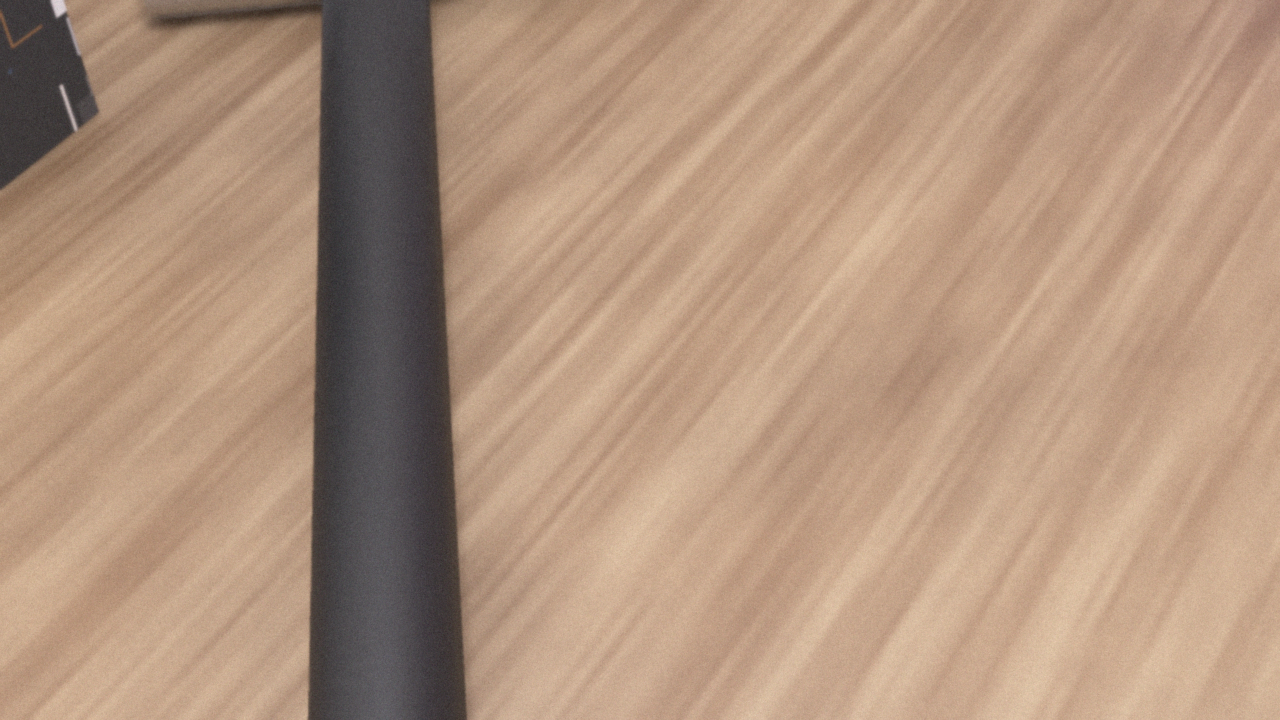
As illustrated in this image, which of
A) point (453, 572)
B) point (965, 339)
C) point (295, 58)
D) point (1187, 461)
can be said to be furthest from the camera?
point (295, 58)

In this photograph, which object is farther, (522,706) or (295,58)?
(295,58)

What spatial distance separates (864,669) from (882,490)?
0.128 feet

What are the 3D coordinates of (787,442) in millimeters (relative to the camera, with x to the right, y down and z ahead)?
(28, 15, 331)

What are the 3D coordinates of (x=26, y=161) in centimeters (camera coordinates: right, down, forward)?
(-13.6, -4.4, 39.1)

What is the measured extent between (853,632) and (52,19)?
0.219 m

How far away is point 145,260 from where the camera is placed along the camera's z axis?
14.63 inches

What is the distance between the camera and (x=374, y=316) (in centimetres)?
32.2

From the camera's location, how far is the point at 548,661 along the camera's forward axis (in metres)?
0.300

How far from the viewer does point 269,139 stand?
0.398 m

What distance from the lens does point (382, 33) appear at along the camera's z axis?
1.250 ft

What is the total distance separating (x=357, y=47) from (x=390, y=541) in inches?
5.30

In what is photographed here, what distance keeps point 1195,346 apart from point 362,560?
0.553 ft

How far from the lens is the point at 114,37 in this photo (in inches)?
16.78

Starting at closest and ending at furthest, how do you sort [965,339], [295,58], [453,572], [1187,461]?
[453,572] → [1187,461] → [965,339] → [295,58]

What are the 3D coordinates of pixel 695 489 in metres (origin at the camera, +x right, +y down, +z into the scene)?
(0.010, 0.024, 0.324)

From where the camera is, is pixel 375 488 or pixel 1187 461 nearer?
pixel 375 488

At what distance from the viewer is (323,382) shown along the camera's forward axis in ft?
1.041

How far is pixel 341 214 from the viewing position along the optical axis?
344mm

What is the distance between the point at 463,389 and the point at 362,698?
9.0cm

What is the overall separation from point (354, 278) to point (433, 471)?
47 mm

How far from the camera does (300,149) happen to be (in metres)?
0.395

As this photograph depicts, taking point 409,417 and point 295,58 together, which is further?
point 295,58
